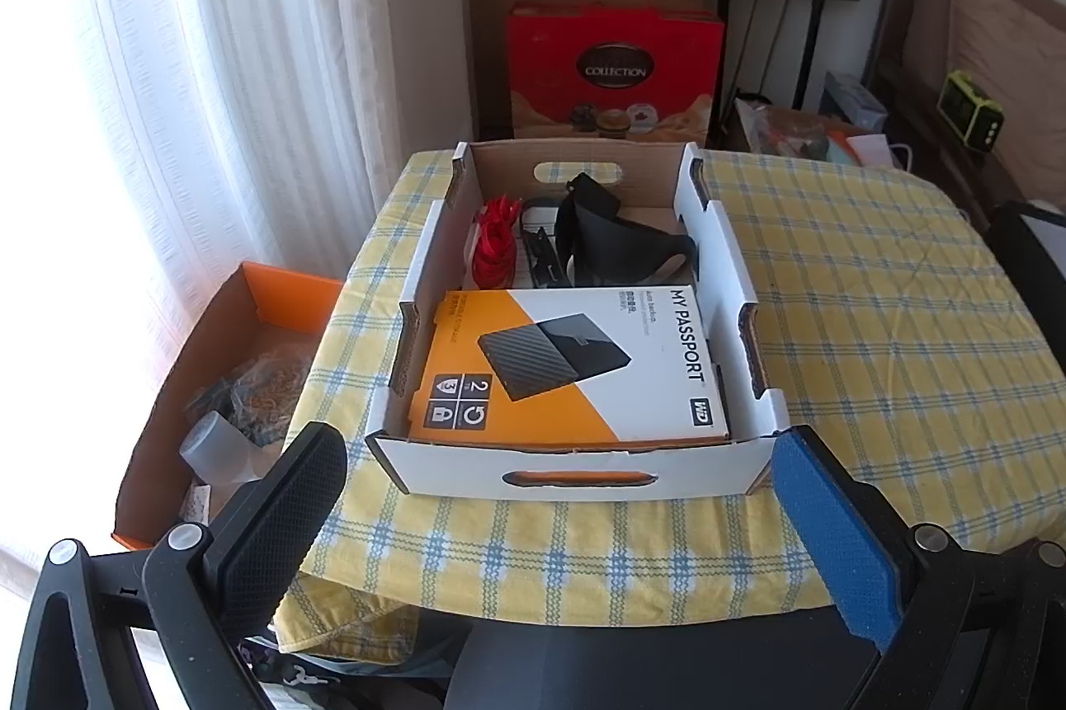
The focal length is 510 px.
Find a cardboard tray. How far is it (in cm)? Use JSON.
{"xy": [579, 478], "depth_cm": 21.6}
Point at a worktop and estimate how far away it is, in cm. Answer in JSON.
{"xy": [876, 329], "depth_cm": 31.6}
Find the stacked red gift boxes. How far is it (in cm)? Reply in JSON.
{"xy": [615, 69], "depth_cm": 71.9}
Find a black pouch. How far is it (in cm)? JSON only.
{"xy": [620, 246], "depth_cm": 32.0}
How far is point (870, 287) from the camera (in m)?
0.347
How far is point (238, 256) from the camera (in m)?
0.436
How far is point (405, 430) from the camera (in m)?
0.214
